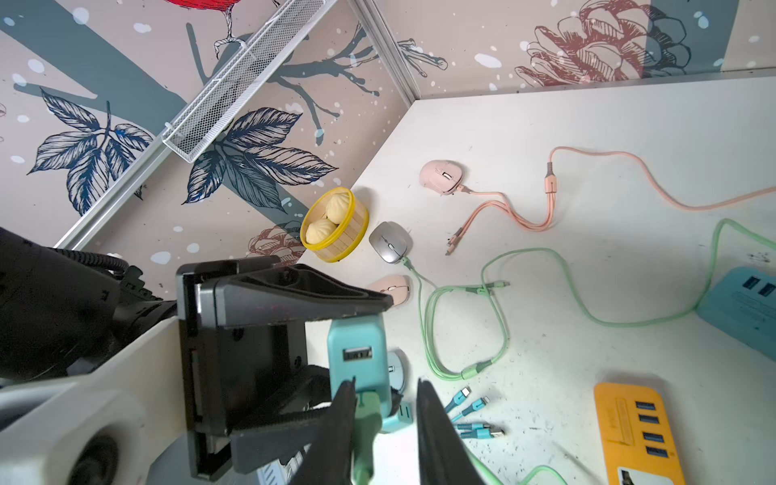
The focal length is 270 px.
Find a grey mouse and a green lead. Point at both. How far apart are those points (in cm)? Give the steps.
Grey mouse: at (388, 242), depth ≈ 54.0 cm
Green lead: at (419, 277), depth ≈ 48.0 cm
Difference in the image plane ≈ 7.8 cm
Depth difference = 54.0 - 48.0 = 6.0 cm
Total distance = sqrt(difference in the image plane^2 + depth difference^2) = sqrt(7.8^2 + 6.0^2) = 9.8 cm
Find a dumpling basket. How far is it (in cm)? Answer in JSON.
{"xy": [350, 235], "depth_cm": 60.3}
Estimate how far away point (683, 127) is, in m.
0.365
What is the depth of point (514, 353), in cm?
34.3
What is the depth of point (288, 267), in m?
0.156
